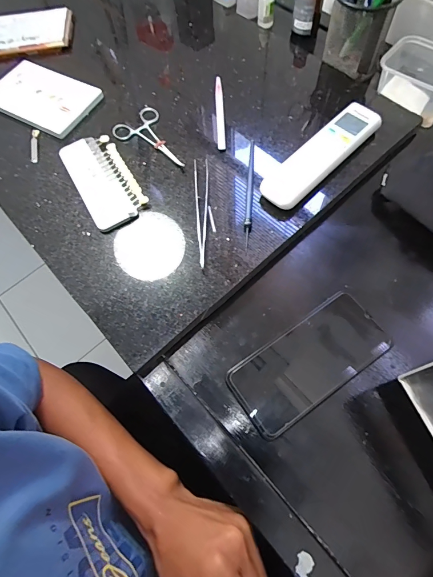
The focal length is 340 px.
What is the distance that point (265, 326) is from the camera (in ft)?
1.205

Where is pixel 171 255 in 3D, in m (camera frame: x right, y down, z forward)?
(-0.096, -0.071, 0.731)

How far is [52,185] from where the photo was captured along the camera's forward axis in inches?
17.15

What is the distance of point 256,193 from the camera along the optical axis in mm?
411

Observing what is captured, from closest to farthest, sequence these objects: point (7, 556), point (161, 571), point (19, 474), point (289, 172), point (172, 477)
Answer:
point (7, 556) → point (19, 474) → point (161, 571) → point (172, 477) → point (289, 172)

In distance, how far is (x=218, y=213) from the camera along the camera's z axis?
40.2cm

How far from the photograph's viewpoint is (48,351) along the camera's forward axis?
1.548m

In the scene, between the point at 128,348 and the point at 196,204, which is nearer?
the point at 128,348

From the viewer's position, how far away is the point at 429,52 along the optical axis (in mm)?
467

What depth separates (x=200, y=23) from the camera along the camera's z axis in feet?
2.130

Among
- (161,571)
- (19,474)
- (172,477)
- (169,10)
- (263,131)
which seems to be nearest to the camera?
(19,474)

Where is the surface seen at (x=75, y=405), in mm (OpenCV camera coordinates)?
(-154, 127, 372)

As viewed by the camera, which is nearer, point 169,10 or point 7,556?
point 7,556

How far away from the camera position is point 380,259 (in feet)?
1.445

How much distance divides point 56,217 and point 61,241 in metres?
0.038

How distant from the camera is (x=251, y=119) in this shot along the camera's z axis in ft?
1.510

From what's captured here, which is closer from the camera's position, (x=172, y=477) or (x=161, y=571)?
(x=161, y=571)

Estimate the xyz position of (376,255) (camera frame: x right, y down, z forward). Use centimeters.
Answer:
(20.7, -4.3, 44.5)

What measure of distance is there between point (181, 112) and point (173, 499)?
0.469m

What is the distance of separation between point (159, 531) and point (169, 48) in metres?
0.942

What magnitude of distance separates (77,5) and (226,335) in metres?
1.368

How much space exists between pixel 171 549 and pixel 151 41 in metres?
0.976

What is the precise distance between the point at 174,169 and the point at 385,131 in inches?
10.90
